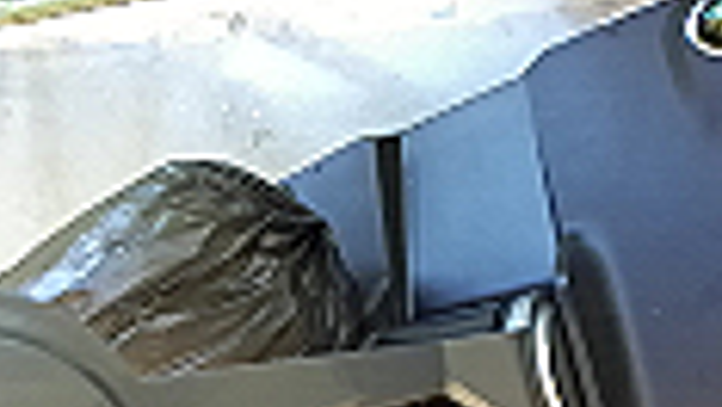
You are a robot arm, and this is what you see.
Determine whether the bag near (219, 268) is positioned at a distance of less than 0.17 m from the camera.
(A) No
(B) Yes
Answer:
(A) No
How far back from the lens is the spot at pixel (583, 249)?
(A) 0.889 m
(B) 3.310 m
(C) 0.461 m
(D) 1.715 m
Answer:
(C) 0.461 m
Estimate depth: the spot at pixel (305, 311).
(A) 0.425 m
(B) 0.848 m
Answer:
(A) 0.425 m
